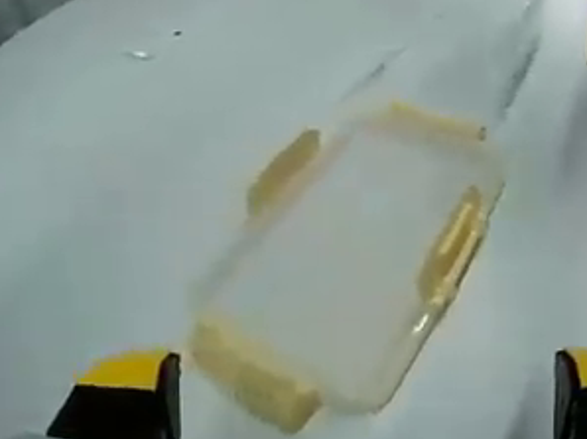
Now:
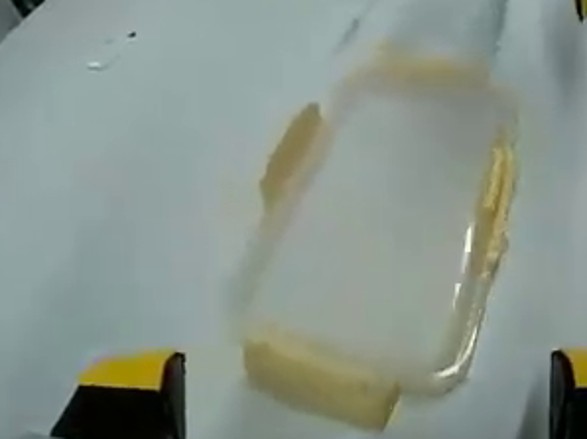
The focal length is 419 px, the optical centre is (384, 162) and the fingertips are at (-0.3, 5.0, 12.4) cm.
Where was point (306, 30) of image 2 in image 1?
[334, 63]
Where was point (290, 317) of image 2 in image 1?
[243, 319]
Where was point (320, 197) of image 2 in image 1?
[299, 215]
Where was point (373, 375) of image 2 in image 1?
[302, 384]
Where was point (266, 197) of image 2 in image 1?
[252, 205]
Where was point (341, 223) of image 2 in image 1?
[311, 243]
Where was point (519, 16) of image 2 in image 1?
[533, 86]
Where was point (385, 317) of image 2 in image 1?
[326, 335]
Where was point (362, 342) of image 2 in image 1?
[300, 352]
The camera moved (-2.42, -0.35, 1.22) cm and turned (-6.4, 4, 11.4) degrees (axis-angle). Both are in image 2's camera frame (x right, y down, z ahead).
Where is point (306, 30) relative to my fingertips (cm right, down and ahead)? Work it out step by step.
Match in image 1: (334, 63)
Lens distortion: small
Without the rotation = (334, 63) rotated by (6.4, -4, -11.4) degrees = (278, 26)
Disparity in x = 278 - 306 = -28 px
Pixels from centre = 278 - 384 = -106 px
Depth = (focal length * move right - pixels from centre * move ahead) / disparity = (419 * (-2.42) - (-106) * 1.22) / (-28) = (-1013.98 - (-129.32)) / (-28) = -884.66 / (-28) = 31.6 cm
Right of the camera ~ -6.2 cm
Down from the camera ~ -10.4 cm
From the fingertips = (right, down, depth) - fingertips = (-6.2, -10.4, 31.6) - (-0.3, 5.0, 12.4) = (-5.9, -15.4, 19.2) cm
Between the fingers? no
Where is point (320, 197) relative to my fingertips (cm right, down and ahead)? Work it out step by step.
Match in image 1: (299, 215)
Lens distortion: small
Without the rotation = (299, 215) rotated by (6.4, -4, -11.4) degrees = (277, 187)
Disparity in x = 277 - 320 = -43 px
Pixels from centre = 277 - 384 = -107 px
Depth = (focal length * move right - pixels from centre * move ahead) / disparity = (419 * (-2.42) - (-107) * 1.22) / (-43) = (-1013.98 - (-130.54)) / (-43) = -883.44 / (-43) = 20.5 cm
Right of the camera = (x - centre x) * depth / focal length = (320 - 384) * 20.5 / 419 = -3.1 cm
Down from the camera = (y - centre y) * depth / focal length = (197 - 162) * 20.5 / 419 = 1.7 cm
From the fingertips = (right, down, depth) - fingertips = (-3.1, 1.7, 20.5) - (-0.3, 5.0, 12.4) = (-2.8, -3.3, 8.1) cm
Between the fingers? no
